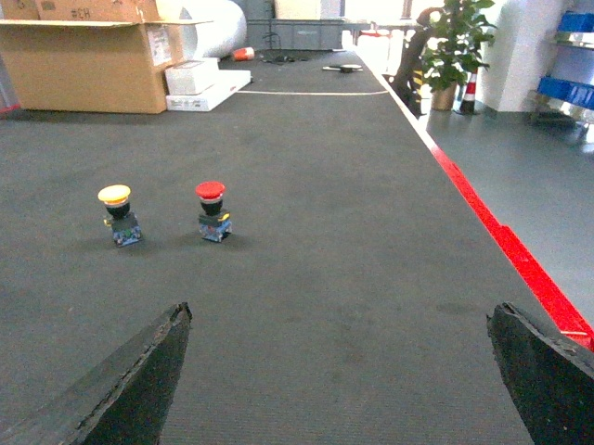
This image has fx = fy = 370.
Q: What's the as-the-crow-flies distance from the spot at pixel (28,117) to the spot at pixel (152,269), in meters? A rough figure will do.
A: around 0.99 m
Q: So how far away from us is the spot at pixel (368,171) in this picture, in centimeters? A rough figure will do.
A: around 78 cm
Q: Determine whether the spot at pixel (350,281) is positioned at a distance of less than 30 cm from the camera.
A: no
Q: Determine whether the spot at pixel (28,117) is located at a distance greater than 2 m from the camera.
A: no
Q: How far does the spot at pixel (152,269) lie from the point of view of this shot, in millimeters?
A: around 476 mm
